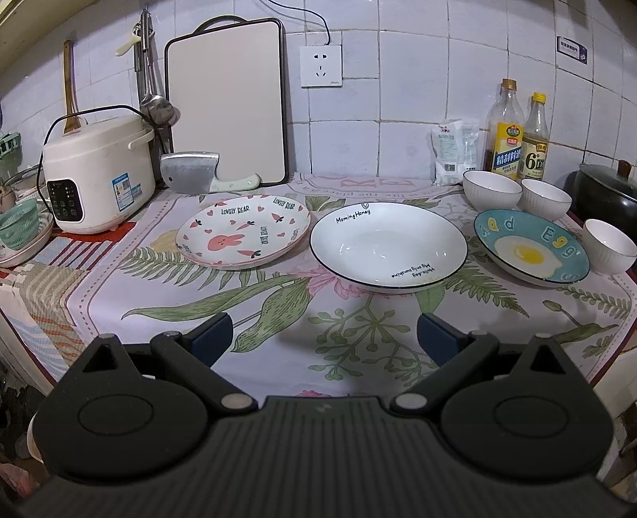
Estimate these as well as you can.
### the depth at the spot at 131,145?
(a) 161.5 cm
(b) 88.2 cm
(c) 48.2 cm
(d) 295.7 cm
c

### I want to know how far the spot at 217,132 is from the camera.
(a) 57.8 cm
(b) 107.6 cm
a

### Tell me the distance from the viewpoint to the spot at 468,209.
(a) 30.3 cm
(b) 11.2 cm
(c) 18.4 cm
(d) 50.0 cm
d

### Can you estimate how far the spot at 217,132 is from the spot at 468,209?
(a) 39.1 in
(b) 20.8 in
b

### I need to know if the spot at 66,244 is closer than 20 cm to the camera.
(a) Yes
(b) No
b

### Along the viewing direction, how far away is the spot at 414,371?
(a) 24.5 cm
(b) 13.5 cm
a

